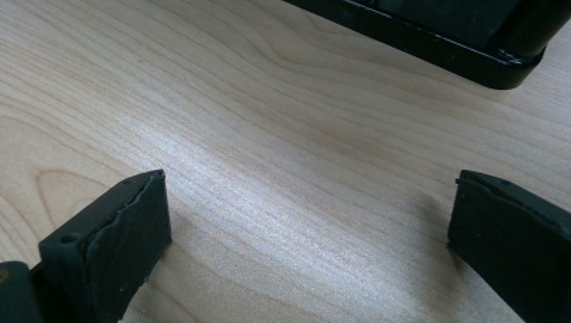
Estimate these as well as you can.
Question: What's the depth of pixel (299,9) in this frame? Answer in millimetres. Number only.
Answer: 150

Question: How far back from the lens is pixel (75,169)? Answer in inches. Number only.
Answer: 4.3

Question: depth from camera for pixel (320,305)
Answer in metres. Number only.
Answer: 0.088

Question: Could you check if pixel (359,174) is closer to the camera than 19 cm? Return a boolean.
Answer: true

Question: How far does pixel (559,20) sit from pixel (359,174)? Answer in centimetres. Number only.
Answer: 8.6

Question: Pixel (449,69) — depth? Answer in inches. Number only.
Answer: 5.1

